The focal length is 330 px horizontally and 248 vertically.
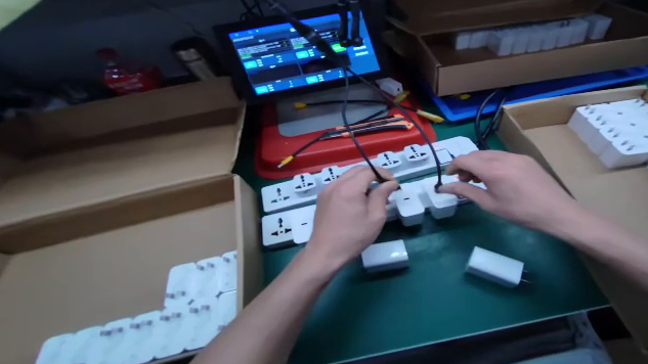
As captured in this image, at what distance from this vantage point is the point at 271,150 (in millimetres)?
620

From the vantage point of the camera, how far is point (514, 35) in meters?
0.568

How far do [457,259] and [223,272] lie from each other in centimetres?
30.8

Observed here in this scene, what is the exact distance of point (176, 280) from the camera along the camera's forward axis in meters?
0.509

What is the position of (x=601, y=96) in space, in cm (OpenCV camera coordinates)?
(46.1, -17.8, 46.0)

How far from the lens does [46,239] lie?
2.125 feet

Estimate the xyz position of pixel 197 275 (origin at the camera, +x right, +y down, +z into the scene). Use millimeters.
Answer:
(-156, 147, 505)

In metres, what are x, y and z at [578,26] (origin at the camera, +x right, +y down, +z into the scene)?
(0.534, -0.418, 0.535)

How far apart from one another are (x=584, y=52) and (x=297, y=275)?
0.621 metres

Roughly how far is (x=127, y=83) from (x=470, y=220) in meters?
0.730

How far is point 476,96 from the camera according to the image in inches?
23.17

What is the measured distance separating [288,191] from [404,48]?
502 mm

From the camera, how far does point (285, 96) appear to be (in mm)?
677

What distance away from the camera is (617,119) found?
456 millimetres

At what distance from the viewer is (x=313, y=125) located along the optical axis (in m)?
0.618

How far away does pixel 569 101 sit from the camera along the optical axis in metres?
0.481

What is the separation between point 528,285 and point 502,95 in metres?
0.399
